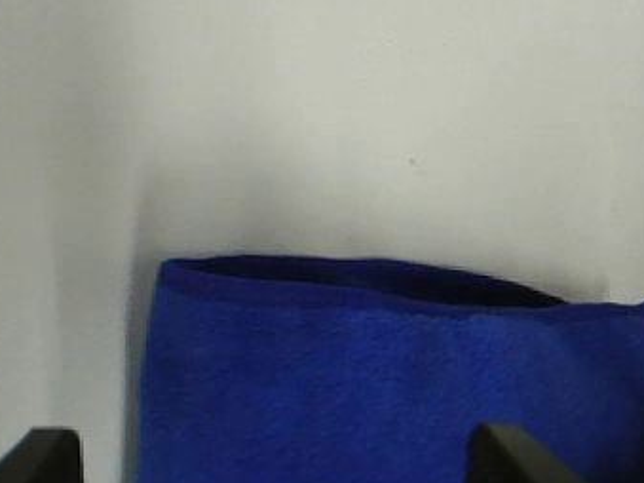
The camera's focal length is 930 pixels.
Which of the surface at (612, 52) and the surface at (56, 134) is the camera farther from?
the surface at (612, 52)
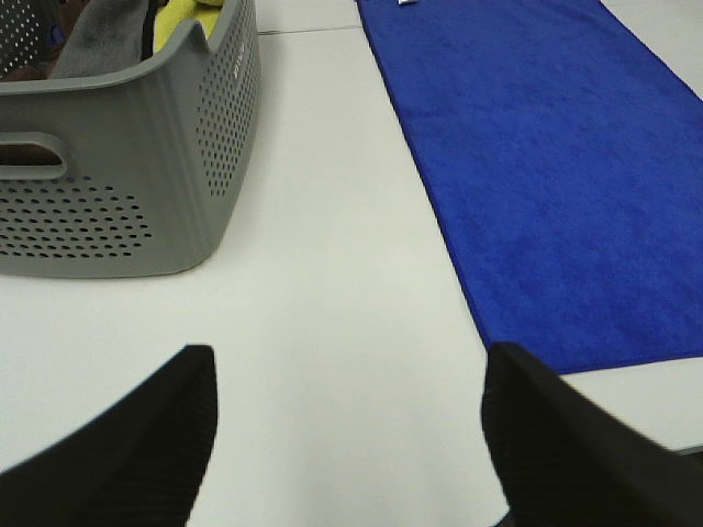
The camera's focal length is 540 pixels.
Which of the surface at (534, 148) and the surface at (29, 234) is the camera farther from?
the surface at (534, 148)
